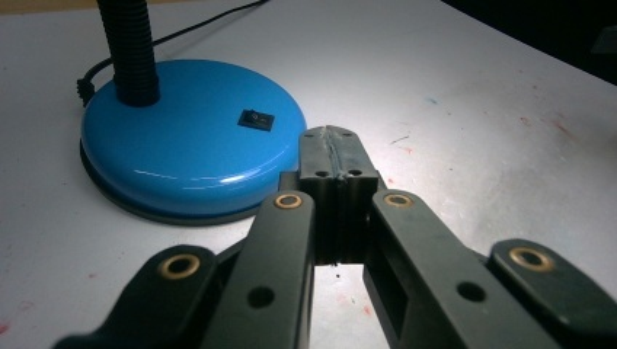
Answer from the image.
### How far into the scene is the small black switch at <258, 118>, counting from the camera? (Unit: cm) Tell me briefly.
I'd say 20.6 cm.

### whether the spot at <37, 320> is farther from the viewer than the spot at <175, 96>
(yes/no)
No.

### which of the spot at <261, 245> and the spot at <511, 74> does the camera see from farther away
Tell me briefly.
The spot at <511, 74> is deeper.

